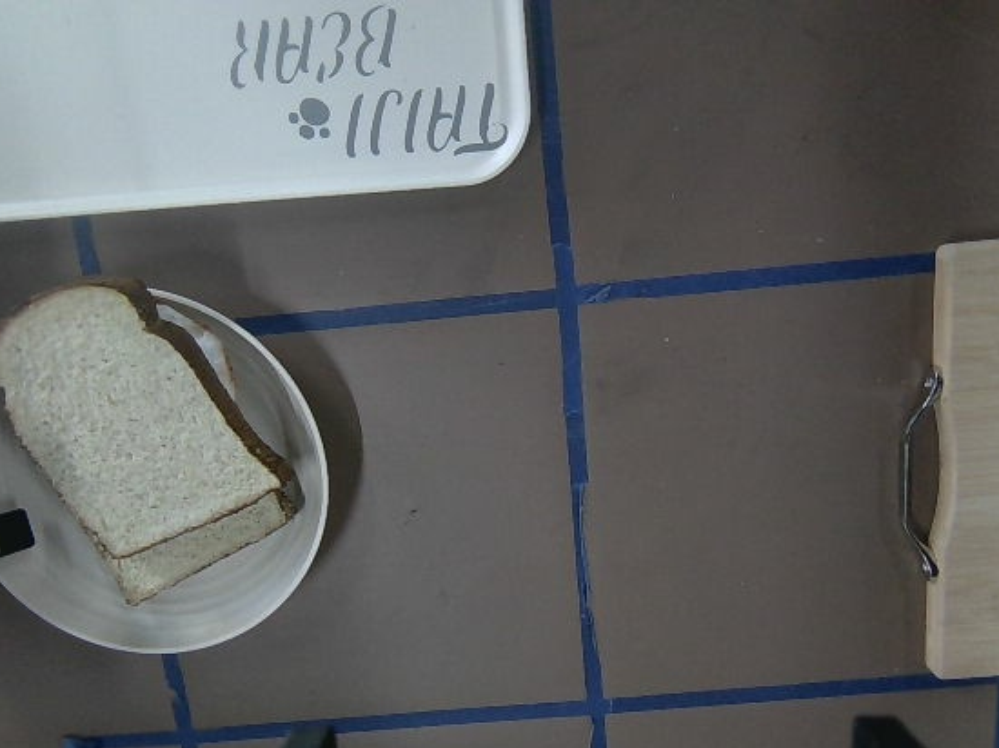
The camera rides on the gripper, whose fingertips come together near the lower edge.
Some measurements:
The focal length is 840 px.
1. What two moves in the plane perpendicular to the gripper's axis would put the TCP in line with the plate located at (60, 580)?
Left: 27.2 centimetres; down: 5.0 centimetres
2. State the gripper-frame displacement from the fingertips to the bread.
Left: 21.8 centimetres; up: 4.7 centimetres; forward: 27.0 centimetres
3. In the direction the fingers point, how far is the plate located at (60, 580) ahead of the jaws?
30.3 centimetres
